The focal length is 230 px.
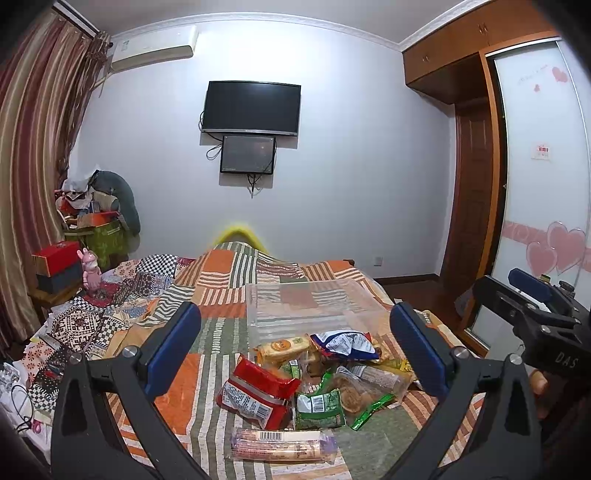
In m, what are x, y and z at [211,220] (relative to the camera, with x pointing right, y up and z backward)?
(-0.662, 0.141, -1.681)

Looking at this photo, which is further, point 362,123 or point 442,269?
point 442,269

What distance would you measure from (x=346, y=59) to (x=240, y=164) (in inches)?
53.48

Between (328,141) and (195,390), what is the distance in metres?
1.796

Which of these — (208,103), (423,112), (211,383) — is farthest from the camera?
(423,112)

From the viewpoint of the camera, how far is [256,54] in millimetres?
1393

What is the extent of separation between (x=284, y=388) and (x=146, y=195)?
1829 millimetres

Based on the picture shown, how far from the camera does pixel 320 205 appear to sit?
181.8cm

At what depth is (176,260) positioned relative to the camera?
1.074 meters

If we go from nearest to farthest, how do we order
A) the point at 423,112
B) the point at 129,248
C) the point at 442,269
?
the point at 129,248
the point at 423,112
the point at 442,269

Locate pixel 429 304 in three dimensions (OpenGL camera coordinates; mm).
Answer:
(1199, -591, -1745)

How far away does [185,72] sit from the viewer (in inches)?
52.08

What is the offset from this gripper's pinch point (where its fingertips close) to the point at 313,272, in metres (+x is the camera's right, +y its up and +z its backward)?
(0.069, -0.104, -0.815)

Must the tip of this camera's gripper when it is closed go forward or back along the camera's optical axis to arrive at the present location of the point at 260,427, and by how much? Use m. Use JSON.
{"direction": "forward", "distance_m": 0.085}

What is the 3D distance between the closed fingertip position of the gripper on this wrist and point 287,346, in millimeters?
231

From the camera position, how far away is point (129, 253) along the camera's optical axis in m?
1.583

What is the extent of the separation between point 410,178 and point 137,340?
88.61 inches

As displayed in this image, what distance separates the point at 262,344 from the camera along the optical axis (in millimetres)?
325

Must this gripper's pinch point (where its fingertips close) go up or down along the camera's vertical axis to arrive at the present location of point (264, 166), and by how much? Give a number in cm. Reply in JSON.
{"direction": "up", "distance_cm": 56.1}

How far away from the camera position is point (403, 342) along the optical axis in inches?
3.68

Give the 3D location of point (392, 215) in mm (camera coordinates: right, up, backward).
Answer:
(885, 218, -1969)

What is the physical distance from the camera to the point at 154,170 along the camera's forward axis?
1.486 metres

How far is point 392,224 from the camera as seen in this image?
6.549 ft

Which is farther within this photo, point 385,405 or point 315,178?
point 315,178

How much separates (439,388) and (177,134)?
1916 mm

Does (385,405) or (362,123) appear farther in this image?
(362,123)

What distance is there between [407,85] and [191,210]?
90.60 inches
